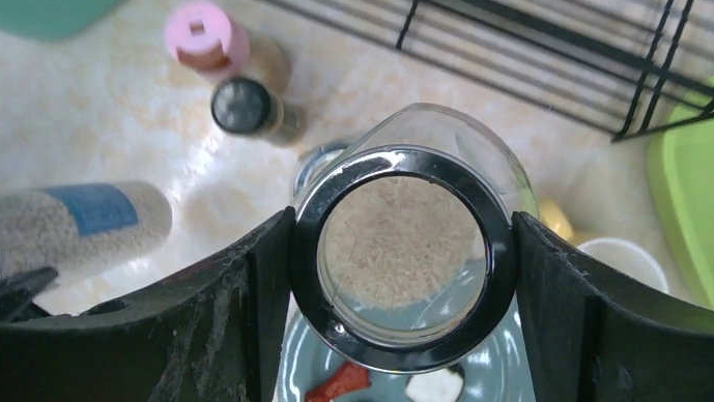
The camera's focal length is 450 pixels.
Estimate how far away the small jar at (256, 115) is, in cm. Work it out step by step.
Real size ~ 3.6 cm
Edges: (251, 137), (264, 86)
Apparent size = sqrt((264 - 251)**2 + (137 - 86)**2) = 53 px
Distance = focal length * real size / apparent size = 450 * 3.6 / 53 = 30.6 cm
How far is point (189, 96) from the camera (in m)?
0.407
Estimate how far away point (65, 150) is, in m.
0.405
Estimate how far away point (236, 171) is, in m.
0.403
